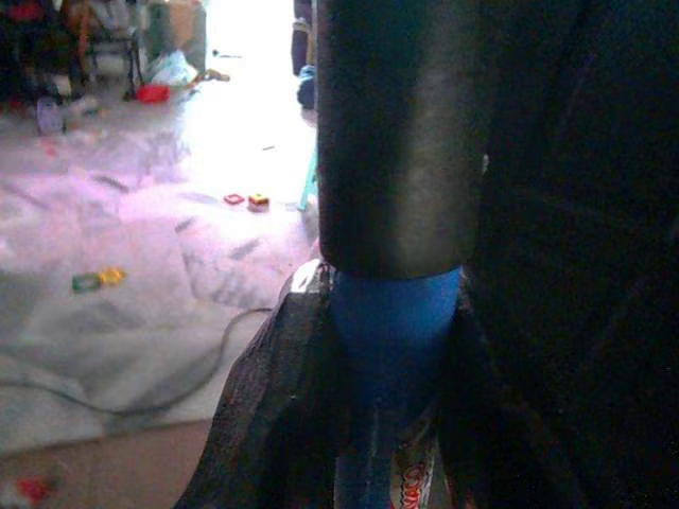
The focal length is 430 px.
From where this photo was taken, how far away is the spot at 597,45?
Estimated at 63.0 cm.
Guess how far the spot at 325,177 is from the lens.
The spot at 325,177 sits about 6.6 cm away.
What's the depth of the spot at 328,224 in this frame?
Approximately 6.6 cm.
